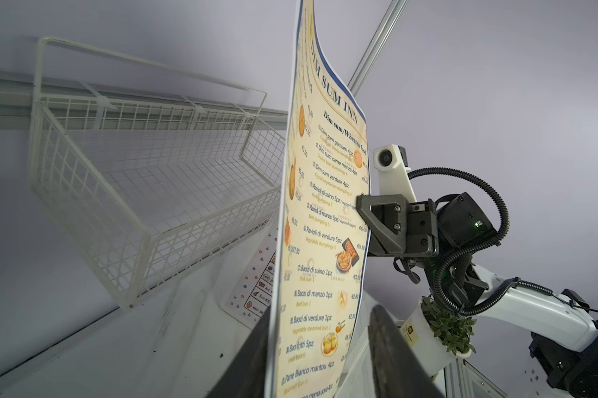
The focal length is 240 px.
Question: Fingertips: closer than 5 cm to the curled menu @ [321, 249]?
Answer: No.

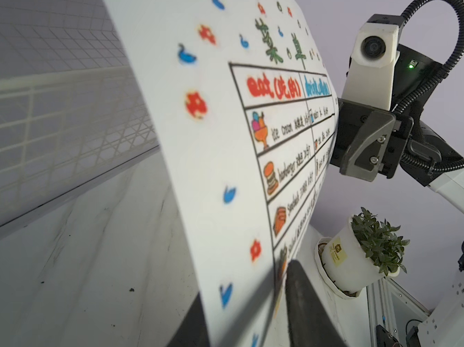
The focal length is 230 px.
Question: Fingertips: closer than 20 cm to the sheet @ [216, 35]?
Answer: Yes.

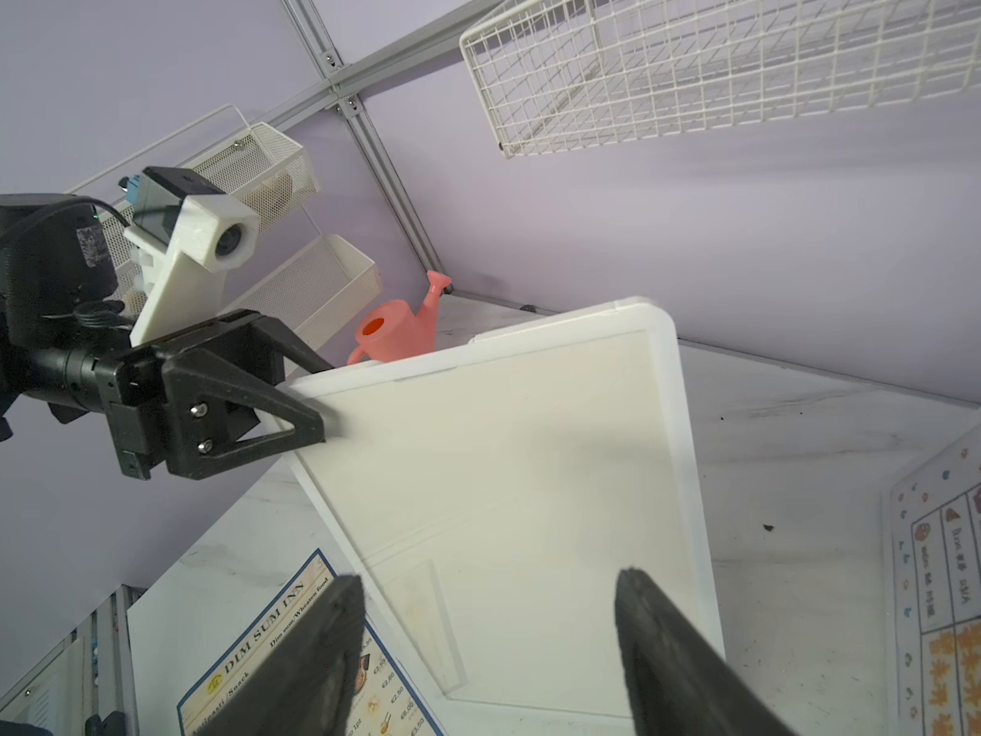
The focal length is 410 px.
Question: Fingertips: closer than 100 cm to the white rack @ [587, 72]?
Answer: Yes.

